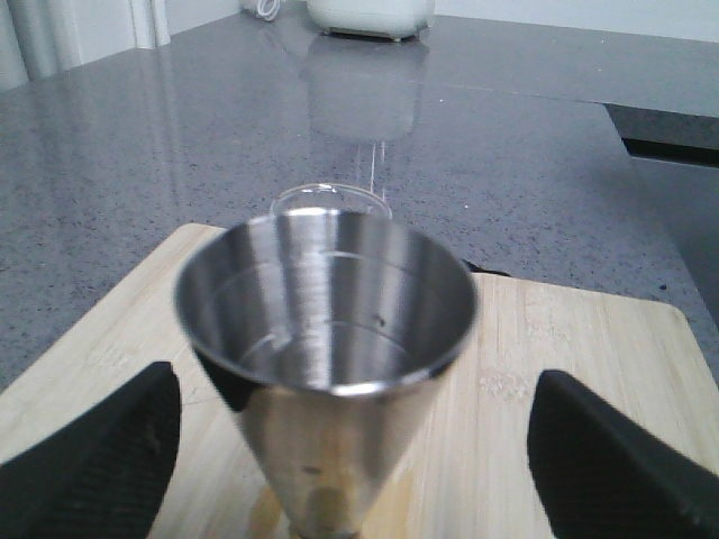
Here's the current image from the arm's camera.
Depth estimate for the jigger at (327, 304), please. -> 4.7 in
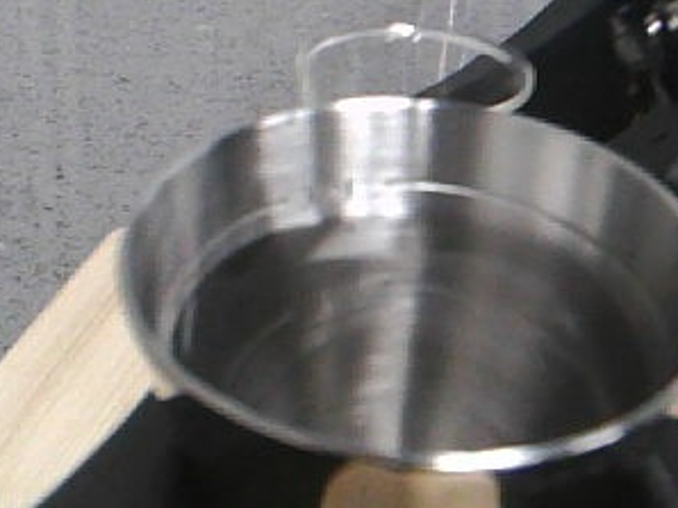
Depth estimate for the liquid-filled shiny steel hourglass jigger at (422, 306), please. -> 4.5 in
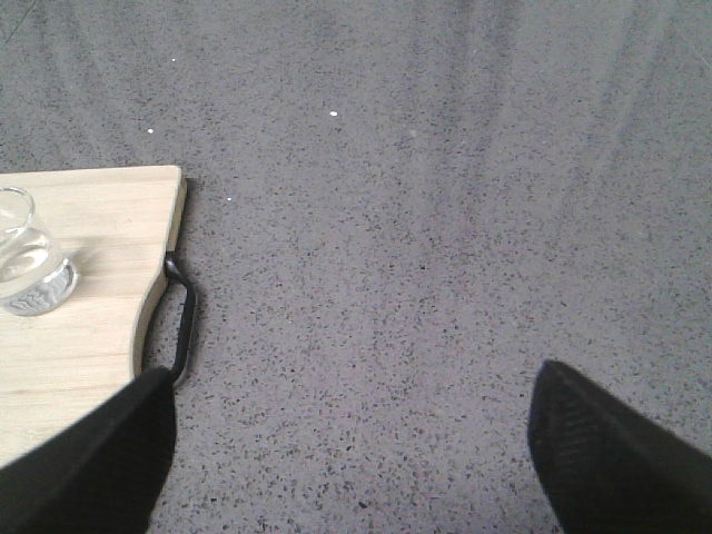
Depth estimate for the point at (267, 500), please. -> 10.5 in
